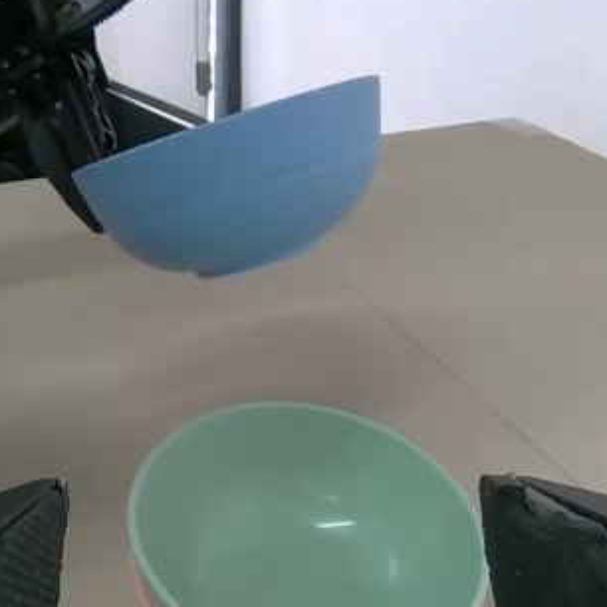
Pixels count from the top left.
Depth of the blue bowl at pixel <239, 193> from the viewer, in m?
It's 0.283 m away.
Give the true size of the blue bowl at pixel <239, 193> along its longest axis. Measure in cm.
11.0 cm or so.
